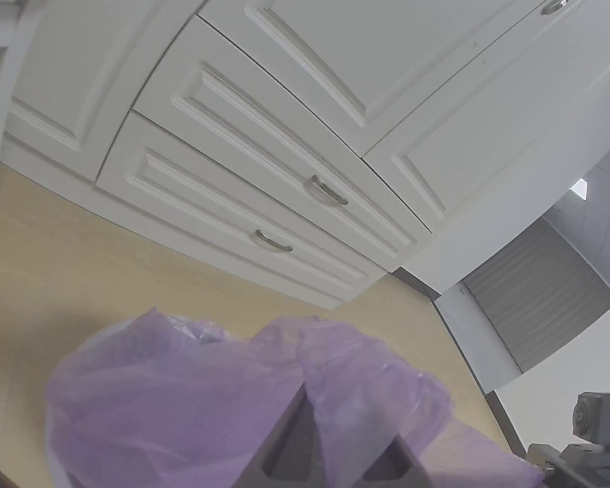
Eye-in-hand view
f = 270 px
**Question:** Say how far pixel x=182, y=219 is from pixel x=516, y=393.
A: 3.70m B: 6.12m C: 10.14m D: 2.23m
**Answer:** D

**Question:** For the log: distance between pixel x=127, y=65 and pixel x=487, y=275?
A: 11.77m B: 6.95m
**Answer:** B

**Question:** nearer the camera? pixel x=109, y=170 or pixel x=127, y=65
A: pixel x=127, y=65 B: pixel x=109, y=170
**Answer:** A

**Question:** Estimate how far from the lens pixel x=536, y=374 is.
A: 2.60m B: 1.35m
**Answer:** B

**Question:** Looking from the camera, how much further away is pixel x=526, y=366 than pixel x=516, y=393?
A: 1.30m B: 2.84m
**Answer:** B

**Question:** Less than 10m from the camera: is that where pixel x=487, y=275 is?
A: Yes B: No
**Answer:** A

